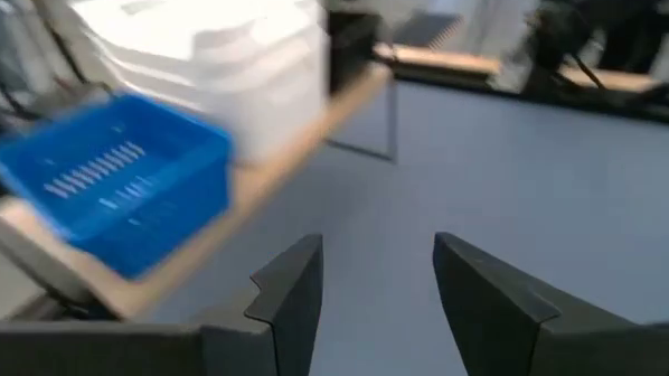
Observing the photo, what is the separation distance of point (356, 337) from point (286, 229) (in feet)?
0.575

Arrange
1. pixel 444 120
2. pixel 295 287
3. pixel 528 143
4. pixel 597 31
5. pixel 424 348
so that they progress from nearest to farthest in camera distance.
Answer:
pixel 295 287
pixel 424 348
pixel 597 31
pixel 528 143
pixel 444 120

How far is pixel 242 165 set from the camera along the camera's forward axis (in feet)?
1.084

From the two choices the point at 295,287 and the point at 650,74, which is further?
the point at 650,74

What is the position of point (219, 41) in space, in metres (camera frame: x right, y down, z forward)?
(-0.079, -0.100, 0.249)

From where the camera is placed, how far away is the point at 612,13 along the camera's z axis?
43.2 centimetres

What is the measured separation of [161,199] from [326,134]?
18.9 cm

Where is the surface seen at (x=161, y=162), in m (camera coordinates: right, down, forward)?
(-0.159, -0.023, 0.335)

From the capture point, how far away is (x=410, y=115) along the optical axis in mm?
675

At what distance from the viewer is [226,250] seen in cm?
46.0

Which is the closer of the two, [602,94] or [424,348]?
[424,348]

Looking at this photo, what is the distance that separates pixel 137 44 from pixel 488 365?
33.3 cm

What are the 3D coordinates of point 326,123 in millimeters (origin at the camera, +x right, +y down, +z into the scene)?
(-9, -69, 389)

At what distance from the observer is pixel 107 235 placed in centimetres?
21.0

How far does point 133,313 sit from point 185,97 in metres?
0.168

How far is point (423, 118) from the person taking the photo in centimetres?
66.3

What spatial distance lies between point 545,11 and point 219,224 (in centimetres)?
56.9

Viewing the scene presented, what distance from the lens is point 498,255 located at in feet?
1.358

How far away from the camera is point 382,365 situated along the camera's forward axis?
1.088 ft

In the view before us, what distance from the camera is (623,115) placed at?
1.952 feet

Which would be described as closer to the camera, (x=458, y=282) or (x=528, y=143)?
(x=458, y=282)

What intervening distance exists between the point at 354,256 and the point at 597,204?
0.325 meters

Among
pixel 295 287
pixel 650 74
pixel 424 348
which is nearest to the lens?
pixel 295 287
